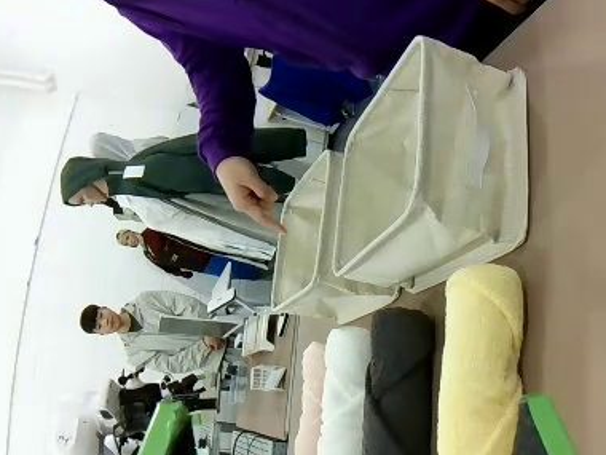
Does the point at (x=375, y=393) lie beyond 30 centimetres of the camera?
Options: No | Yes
Yes
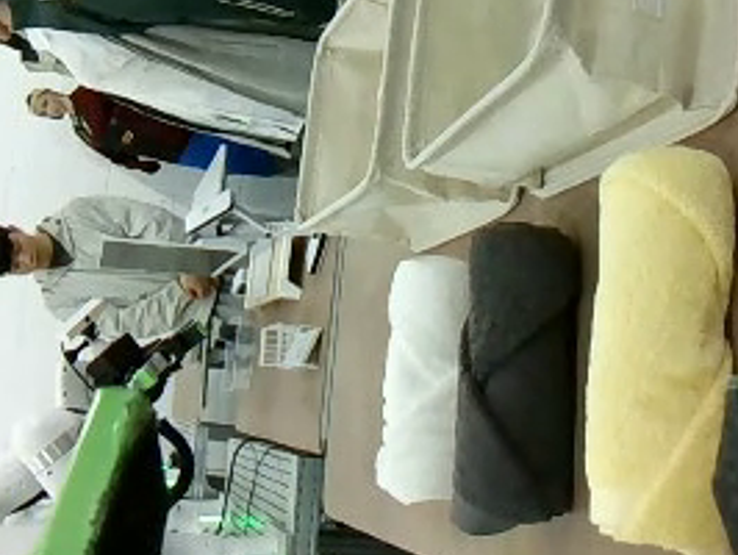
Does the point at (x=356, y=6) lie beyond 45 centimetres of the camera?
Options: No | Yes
Yes
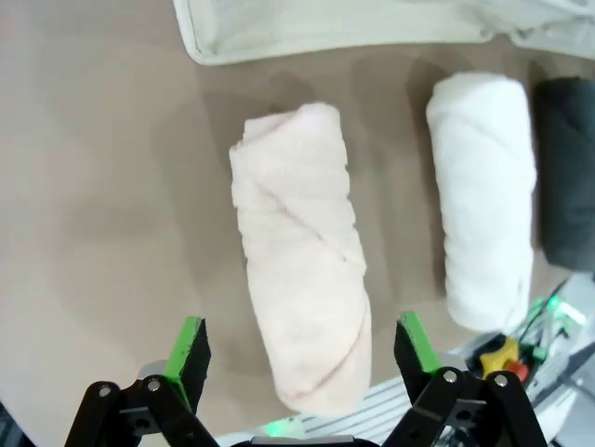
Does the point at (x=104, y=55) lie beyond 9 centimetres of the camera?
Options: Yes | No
Yes
